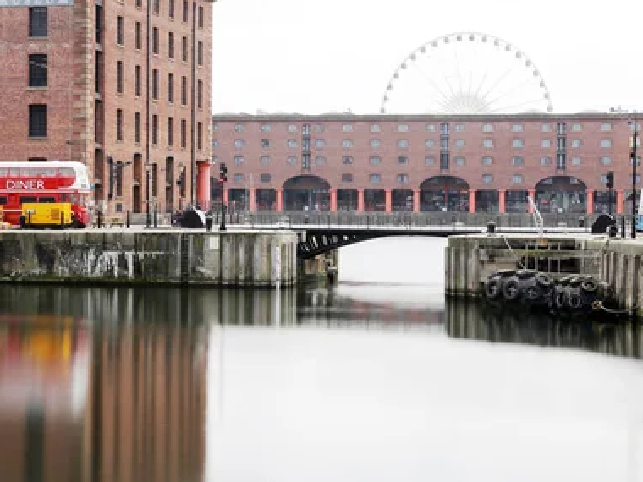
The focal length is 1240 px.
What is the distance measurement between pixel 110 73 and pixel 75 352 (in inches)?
1396

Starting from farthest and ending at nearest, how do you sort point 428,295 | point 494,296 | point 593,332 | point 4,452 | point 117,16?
point 117,16
point 428,295
point 494,296
point 593,332
point 4,452

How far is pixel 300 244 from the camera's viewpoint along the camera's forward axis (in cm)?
6244

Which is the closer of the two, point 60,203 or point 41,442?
point 41,442

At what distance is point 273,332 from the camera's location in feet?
136

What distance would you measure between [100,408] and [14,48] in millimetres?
43100

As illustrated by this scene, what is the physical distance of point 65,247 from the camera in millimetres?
53565

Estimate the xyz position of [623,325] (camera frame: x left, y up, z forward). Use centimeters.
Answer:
(-1017, -284, 4232)

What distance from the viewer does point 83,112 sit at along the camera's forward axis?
65.8 metres

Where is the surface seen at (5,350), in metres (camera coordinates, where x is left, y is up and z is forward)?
(9.23, -3.22, 36.00)

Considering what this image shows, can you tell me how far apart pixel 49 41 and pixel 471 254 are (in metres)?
27.3

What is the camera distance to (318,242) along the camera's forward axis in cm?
6488

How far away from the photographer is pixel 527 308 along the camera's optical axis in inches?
1900

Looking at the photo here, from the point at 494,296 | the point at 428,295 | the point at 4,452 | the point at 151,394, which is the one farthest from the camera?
the point at 428,295

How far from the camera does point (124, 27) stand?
70.5 meters

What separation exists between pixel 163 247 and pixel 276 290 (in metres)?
5.26

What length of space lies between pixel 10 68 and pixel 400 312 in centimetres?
2864

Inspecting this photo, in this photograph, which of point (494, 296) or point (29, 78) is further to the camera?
point (29, 78)

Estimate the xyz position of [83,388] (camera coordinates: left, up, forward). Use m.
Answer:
(5.76, -3.57, 29.93)

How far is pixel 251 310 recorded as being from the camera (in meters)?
47.2

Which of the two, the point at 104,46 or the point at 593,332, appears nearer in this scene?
the point at 593,332

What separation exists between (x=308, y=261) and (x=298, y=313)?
17297 mm

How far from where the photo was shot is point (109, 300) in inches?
1923
